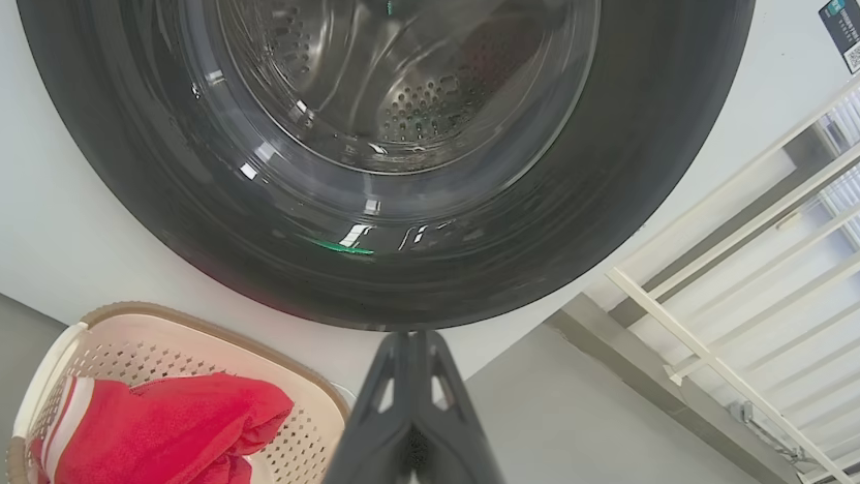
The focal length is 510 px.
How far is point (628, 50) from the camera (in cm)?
35.3
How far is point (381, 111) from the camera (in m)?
0.448
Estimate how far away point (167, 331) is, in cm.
51.5
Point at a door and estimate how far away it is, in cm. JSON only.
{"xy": [679, 108], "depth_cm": 36.1}
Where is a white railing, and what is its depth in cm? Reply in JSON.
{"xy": [834, 314], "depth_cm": 178.1}
